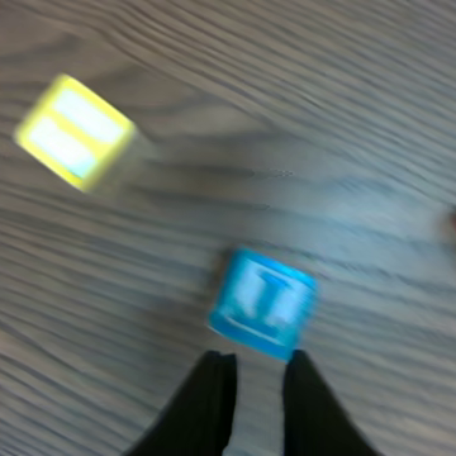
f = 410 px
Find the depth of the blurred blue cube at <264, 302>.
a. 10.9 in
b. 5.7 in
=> b
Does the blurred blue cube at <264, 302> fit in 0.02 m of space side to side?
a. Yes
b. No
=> b
